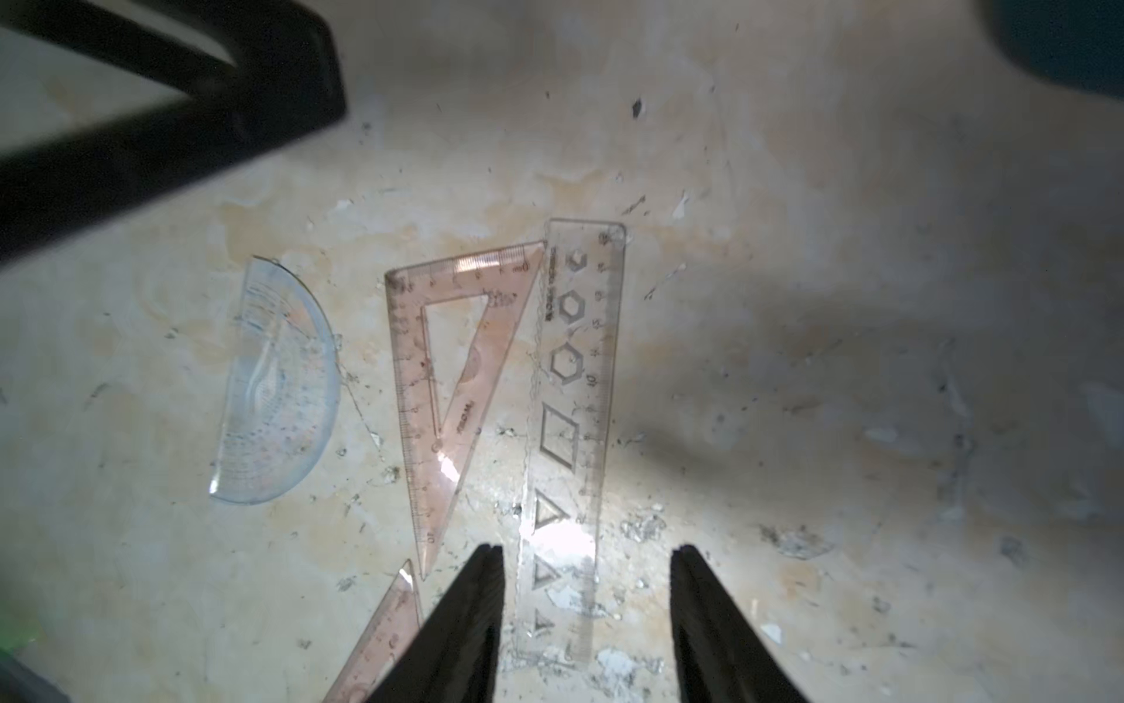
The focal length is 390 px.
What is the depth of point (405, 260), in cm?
16.7
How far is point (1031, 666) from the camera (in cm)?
12.9
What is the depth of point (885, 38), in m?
0.134
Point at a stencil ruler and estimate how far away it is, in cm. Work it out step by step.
Pixel: (583, 274)
Opposite edges: (549, 659), (586, 221)
Span in pixels = √((586 − 549)² + (659 − 221)²) = 440 px
Real span ≈ 16.4 cm
Distance = focal length × real span / span in pixels = 390 × 16.4 / 440 = 14.5 cm
